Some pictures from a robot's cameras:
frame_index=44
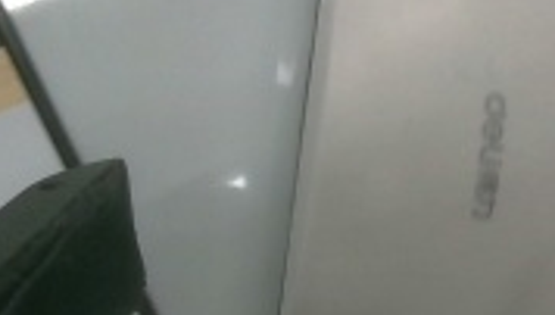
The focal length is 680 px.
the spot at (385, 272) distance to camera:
13 cm
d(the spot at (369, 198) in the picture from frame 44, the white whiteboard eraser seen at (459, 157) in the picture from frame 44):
2 cm
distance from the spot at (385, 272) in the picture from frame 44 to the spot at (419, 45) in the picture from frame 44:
4 cm
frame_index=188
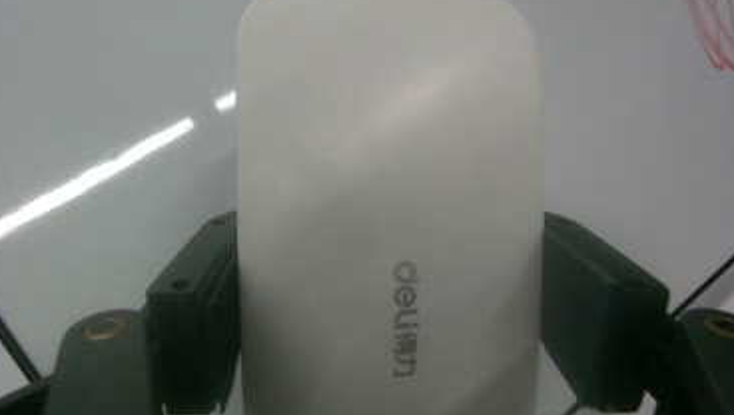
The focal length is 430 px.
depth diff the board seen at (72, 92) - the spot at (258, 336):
5 cm
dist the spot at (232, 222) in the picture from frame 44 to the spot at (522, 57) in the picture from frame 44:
7 cm
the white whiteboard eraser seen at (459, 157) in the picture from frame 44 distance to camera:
13 cm
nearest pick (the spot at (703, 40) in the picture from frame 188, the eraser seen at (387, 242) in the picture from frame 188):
The eraser seen at (387, 242) in the picture from frame 188
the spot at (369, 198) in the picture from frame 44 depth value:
13 cm
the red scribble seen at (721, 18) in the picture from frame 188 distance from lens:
23 cm
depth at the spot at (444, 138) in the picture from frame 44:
13 cm
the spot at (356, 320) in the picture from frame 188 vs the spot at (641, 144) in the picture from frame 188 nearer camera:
The spot at (356, 320) in the picture from frame 188
